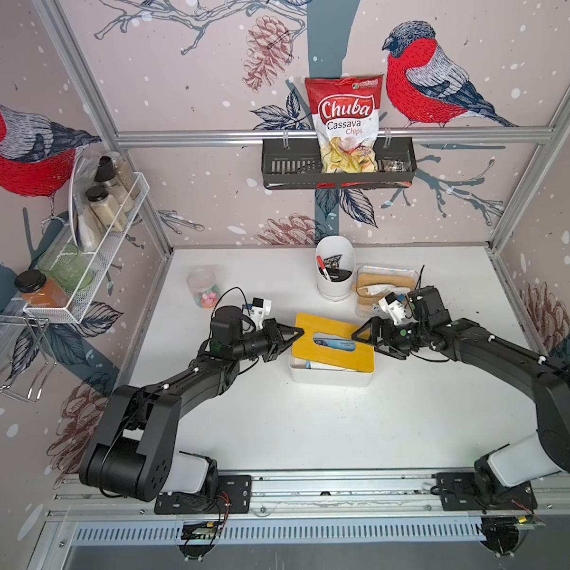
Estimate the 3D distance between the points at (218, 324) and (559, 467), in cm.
59.0
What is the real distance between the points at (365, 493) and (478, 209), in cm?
95.8
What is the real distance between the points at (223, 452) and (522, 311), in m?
0.982
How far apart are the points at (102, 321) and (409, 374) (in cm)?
83.6
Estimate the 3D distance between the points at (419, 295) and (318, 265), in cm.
36.2
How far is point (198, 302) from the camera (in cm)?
106.6
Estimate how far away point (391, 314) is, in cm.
82.4
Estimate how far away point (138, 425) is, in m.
0.488
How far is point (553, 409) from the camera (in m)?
0.449
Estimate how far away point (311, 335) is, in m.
0.852
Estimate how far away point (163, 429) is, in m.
0.445
